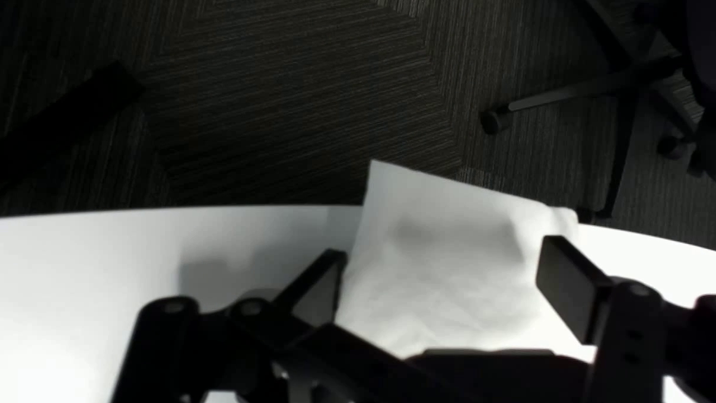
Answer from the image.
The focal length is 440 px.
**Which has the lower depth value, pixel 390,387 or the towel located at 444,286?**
Pixel 390,387

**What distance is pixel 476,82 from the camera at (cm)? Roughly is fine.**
106 centimeters

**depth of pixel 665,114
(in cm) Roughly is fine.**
113 centimeters

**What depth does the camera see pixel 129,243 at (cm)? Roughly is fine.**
13 centimeters

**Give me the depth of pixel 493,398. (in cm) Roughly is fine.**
8 centimeters

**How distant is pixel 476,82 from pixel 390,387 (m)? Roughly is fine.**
1.08 meters

